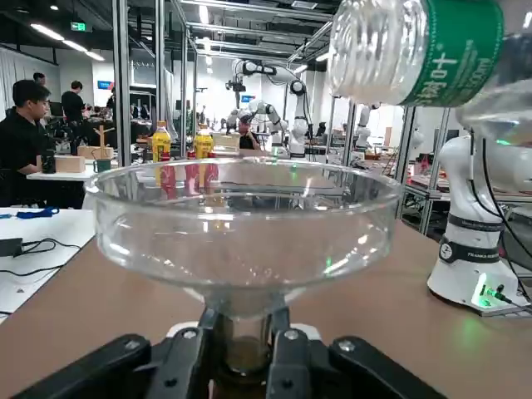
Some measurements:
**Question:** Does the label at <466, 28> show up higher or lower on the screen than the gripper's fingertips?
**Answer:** higher

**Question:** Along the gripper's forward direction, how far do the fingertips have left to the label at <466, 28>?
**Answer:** about 4.4 centimetres

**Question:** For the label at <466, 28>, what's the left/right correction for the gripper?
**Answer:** right: 11.9 centimetres

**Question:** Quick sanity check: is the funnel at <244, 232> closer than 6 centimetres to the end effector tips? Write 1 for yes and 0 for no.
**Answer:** 0

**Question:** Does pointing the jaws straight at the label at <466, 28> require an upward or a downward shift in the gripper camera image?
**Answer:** up

